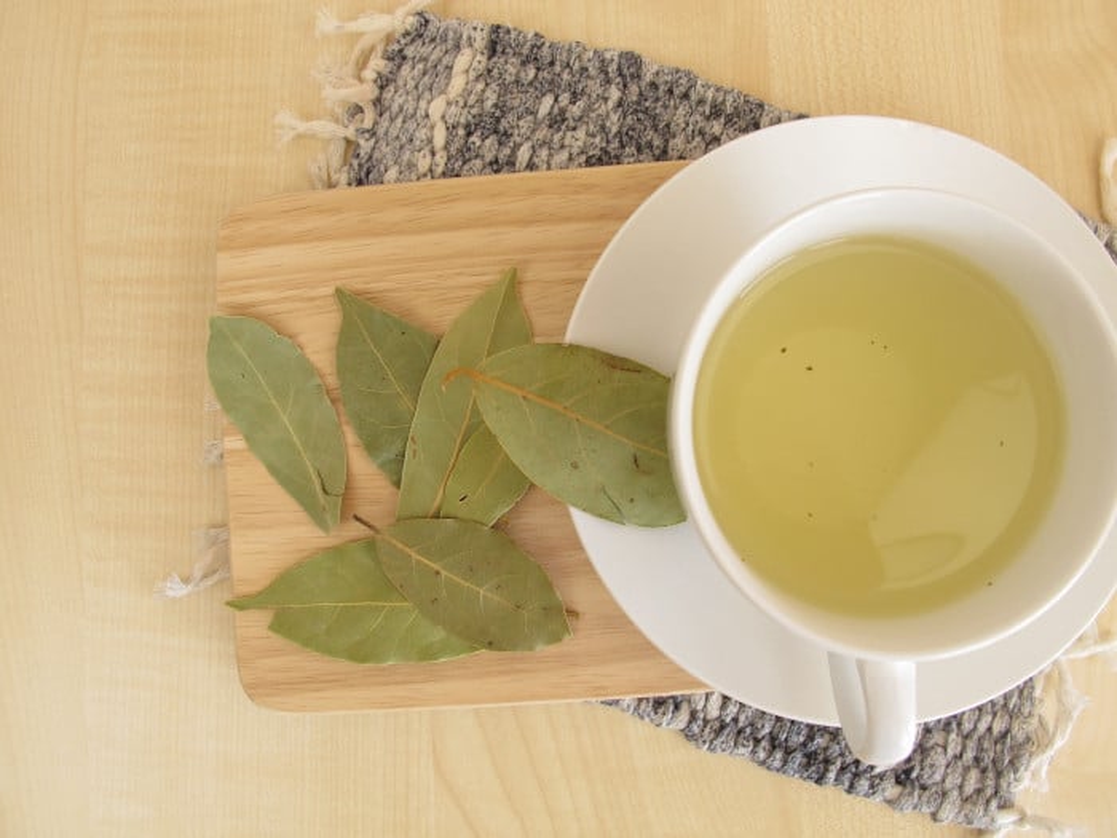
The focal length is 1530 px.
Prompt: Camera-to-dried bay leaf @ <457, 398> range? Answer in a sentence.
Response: The dried bay leaf @ <457, 398> sits 40.1 cm from the camera.

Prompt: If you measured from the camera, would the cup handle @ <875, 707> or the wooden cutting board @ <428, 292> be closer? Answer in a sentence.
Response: Of the cup handle @ <875, 707> and the wooden cutting board @ <428, 292>, the lower depth value goes to the cup handle.

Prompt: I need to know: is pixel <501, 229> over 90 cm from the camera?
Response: No

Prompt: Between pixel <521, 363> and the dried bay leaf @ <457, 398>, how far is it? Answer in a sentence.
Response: distance from the dried bay leaf @ <457, 398> to pixel <521, 363> is roughly 2.4 cm

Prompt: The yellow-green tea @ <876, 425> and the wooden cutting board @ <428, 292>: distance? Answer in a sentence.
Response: The distance separating the yellow-green tea @ <876, 425> and the wooden cutting board @ <428, 292> is roughly 12.3 cm.

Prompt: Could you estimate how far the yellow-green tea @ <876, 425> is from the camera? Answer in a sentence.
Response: Measured from the camera, the yellow-green tea @ <876, 425> is 36.9 cm away.

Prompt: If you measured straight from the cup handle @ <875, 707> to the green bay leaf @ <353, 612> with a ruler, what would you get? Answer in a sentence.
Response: The green bay leaf @ <353, 612> lies at a distance from the cup handle @ <875, 707> of about 14.2 cm.

